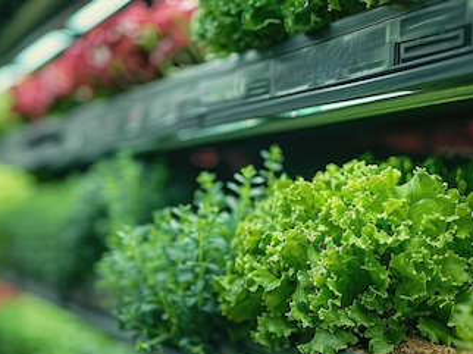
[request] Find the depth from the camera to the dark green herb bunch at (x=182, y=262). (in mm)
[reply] Roughly 1004 mm.
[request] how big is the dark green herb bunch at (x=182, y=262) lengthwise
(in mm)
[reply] Estimated 217 mm.
